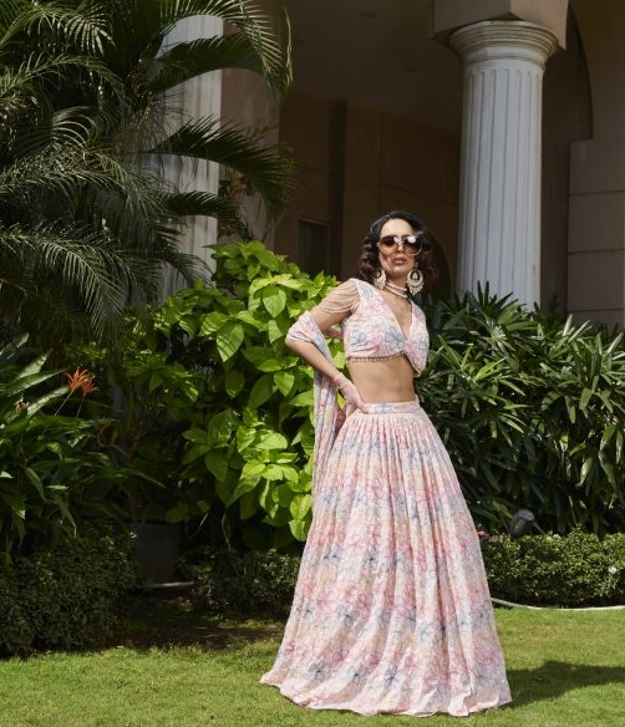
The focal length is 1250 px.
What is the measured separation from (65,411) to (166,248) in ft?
3.29

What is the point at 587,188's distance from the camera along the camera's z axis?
545 inches

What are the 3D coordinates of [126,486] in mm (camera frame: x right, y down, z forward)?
(-1014, 668, 6830)

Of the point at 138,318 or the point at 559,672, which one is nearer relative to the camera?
the point at 559,672

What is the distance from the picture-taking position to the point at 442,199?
18.3 m

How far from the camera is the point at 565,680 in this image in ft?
16.9

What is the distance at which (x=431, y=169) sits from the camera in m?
18.1

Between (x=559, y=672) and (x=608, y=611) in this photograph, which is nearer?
(x=559, y=672)

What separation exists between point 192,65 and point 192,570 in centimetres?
273

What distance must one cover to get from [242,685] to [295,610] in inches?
14.5

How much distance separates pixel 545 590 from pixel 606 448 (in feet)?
3.53

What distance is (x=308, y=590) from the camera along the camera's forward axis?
183 inches

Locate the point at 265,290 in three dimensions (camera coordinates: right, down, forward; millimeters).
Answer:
(-250, -390, 6723)

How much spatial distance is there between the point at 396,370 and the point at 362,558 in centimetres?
73

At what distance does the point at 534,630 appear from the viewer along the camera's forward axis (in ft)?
21.4

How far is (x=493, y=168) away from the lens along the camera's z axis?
401 inches

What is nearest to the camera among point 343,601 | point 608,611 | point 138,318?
point 343,601

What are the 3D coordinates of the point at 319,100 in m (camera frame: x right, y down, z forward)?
(0.09, -3.47, 16.52)

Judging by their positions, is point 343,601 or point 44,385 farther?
point 44,385

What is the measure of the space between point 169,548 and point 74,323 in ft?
5.38

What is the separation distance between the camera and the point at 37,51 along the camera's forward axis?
6168 millimetres

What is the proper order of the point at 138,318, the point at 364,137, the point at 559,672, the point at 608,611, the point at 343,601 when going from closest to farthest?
the point at 343,601 < the point at 559,672 < the point at 138,318 < the point at 608,611 < the point at 364,137

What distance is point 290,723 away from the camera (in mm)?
4129
